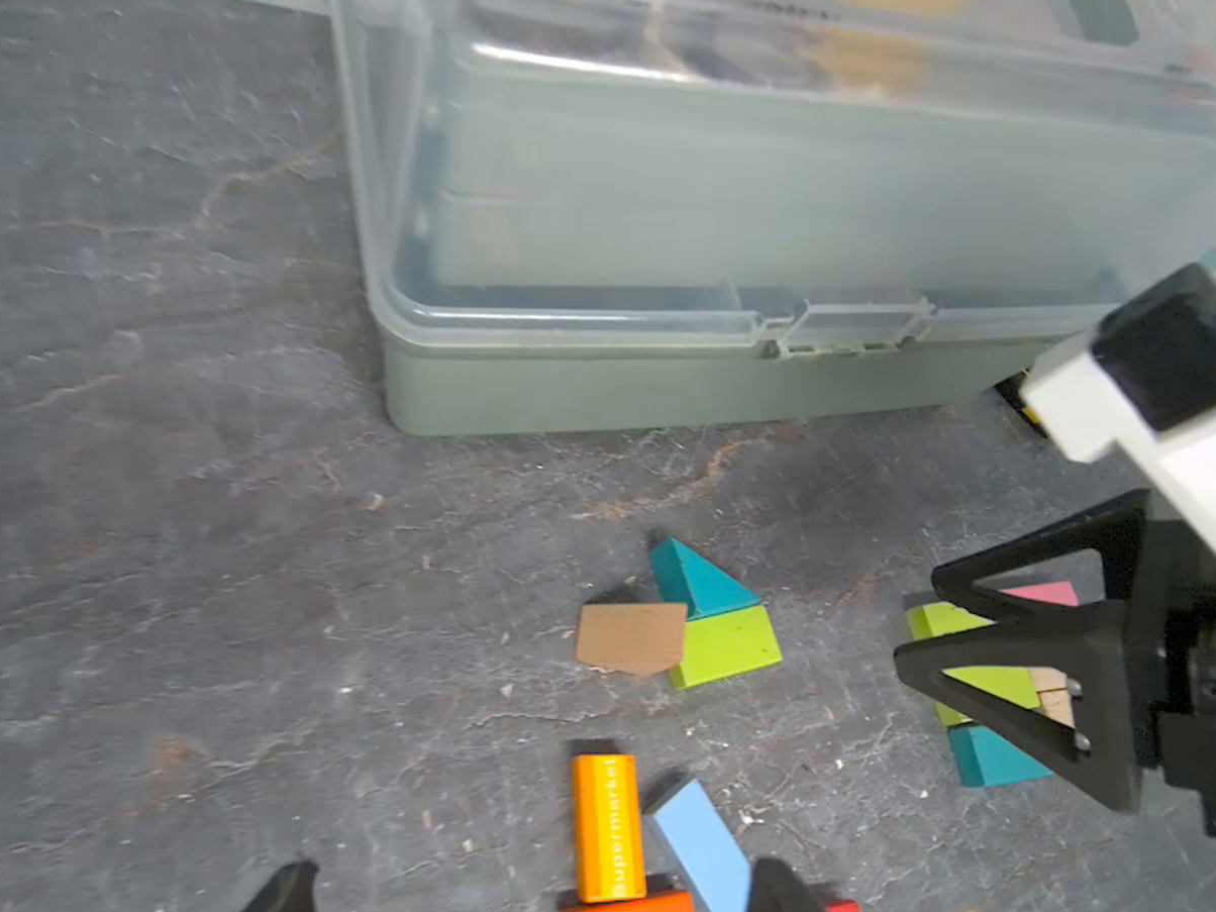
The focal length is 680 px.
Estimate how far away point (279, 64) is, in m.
0.44
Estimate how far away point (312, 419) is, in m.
0.36
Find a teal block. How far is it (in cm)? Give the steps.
Location: (696, 585)
Endpoints: (652, 554), (730, 613)
Apparent size = √((730 − 652)² + (613 − 554)²) = 98 px
True size ≈ 4.9 cm
Depth = focal length × true size ÷ apparent size = 680 × 4.9 ÷ 98 = 34.0 cm
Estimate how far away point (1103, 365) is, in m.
0.20
